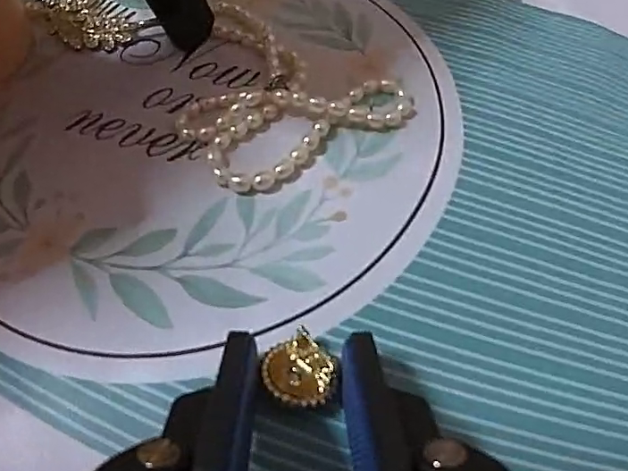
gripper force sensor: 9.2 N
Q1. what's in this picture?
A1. A dark gripper is positioned around a small round gold ornament on a teal and white striped surface, with a string of pearl-like beads lying further back.

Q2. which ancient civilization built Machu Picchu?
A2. The Inca

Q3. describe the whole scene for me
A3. The surface is teal with white stripes and has a large pale circle printed with leaves and the words "Now or never". A string of pearl-like beads and a gold leafy ornament lie on the circle, next to a black object near the top. In front, two dark gripper fingers sit on either side of a small round gold ornament.

Q4. The round gold pendant @ (297, 374): how wide?
A4. 19 millimeters

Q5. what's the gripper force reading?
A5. 9.2 N

Q6. Say which is more distant from the camera: the round gold pendant @ (297, 374) or the object @ (607, 164).
A6. the object @ (607, 164)

